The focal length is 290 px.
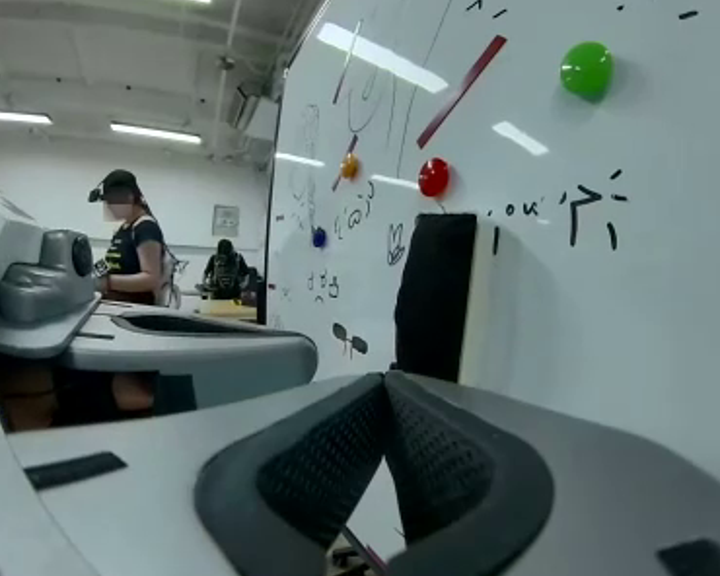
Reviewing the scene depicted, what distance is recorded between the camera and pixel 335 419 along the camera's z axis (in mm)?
85

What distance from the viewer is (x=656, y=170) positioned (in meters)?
0.084

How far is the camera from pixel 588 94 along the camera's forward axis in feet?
0.331

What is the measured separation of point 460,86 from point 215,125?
438.7cm

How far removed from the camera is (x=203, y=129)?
3689 mm

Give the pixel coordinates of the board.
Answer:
(693, 240)

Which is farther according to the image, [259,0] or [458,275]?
[259,0]

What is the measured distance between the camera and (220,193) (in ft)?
15.204

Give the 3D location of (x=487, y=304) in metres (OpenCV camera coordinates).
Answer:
(0.078, 0.012, 0.173)

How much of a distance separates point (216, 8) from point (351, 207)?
3.004 metres

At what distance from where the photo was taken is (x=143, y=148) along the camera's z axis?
384.7cm

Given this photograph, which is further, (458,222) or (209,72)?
(209,72)

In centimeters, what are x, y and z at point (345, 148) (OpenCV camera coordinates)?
(-2.0, -17.2, 33.9)

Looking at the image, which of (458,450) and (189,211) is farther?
(189,211)

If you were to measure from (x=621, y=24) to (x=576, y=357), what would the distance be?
17.4 centimetres

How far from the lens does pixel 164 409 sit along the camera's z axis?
82mm

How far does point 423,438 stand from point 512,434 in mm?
29

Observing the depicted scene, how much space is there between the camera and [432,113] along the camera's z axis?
204mm
